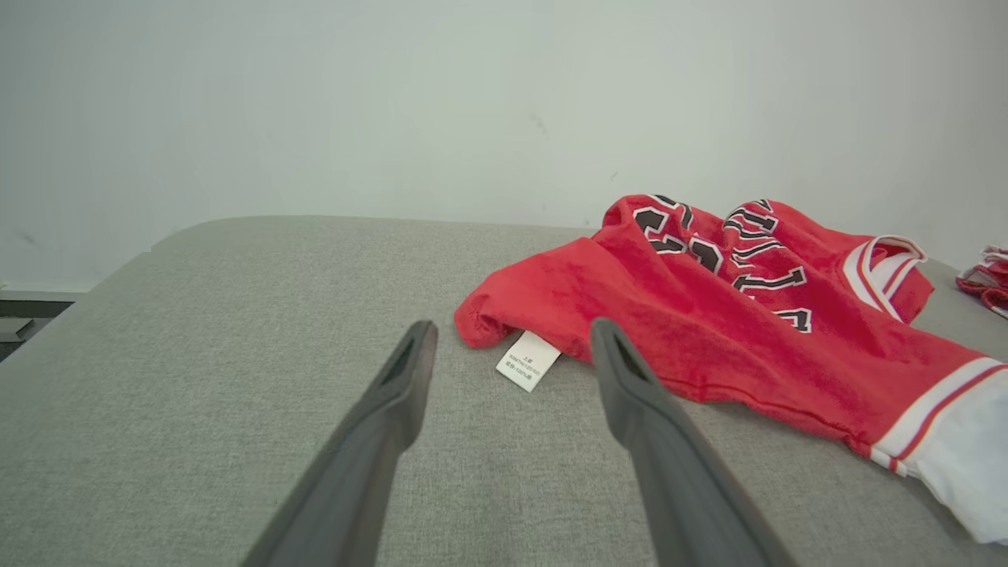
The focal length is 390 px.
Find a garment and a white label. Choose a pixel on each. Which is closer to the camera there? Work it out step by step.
Garment: pixel (702, 270), depth ≈ 25.6 cm
White label: pixel (530, 357), depth ≈ 22.8 cm
Compare the depths: 22.8 < 25.6
Closer to the camera: white label
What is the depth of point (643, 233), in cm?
26.4
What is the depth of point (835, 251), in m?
0.302
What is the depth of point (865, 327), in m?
0.243
